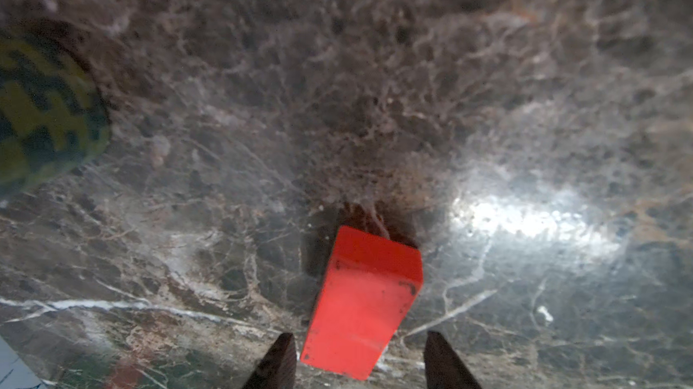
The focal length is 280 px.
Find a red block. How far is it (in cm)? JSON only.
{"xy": [372, 286], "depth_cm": 8.9}
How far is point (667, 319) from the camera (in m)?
0.100
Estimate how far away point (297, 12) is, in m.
0.068
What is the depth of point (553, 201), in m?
0.084
